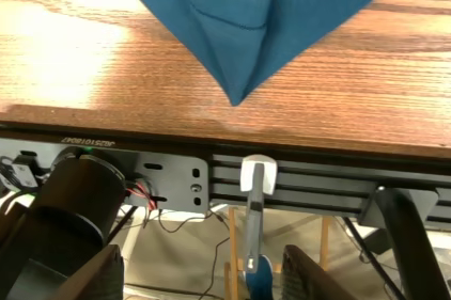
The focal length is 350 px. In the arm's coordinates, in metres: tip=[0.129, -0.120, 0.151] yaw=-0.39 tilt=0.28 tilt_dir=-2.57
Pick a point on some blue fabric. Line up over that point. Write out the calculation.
Blue fabric: at (248, 1)
Where the gripper would land: (243, 47)
Offset right in the image ~ 0.001 m
Offset up in the image ~ 0.029 m
Image right, in the arm's axes = (cos(yaw), sin(yaw)) = (cos(-0.39), sin(-0.39)) = (0.925, -0.380)
Image up, in the arm's axes = (-sin(yaw), cos(yaw)) = (0.380, 0.925)
Move = offset right * image right + offset up * image up = 0.001 * (0.925, -0.380) + 0.029 * (0.380, 0.925) = (0.012, 0.026) m
New position = tip + move = (0.129, -0.120) + (0.012, 0.026) = (0.141, -0.094) m
Length of the move = sqrt(0.012**2 + 0.026**2) = 0.029 m
Already lined up (within 0.02 m)? 0.029 >= 0.02, so no
